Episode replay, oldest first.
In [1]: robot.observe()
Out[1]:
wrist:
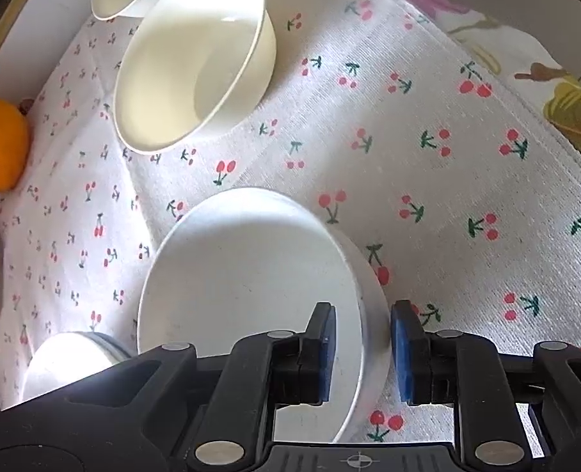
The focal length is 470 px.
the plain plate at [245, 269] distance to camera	0.19 meters
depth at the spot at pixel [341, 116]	0.21 meters
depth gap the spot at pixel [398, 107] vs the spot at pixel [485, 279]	0.03 meters
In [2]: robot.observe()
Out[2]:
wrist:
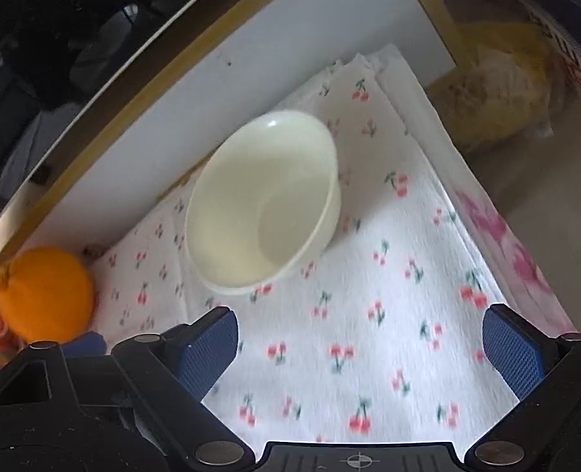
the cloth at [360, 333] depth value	0.25 meters
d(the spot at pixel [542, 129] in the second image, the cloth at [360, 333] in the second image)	0.43 meters
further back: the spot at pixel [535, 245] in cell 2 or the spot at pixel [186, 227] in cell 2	the spot at pixel [535, 245] in cell 2
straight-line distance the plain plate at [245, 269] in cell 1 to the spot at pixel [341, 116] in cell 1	0.08 meters
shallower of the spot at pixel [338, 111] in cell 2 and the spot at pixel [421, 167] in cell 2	the spot at pixel [421, 167] in cell 2
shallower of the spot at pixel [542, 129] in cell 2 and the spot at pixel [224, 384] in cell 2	the spot at pixel [224, 384] in cell 2
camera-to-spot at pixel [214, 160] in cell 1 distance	0.27 meters
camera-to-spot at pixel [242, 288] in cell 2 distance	0.27 meters
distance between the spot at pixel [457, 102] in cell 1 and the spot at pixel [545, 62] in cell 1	0.05 meters
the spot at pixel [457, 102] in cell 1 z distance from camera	0.18 meters
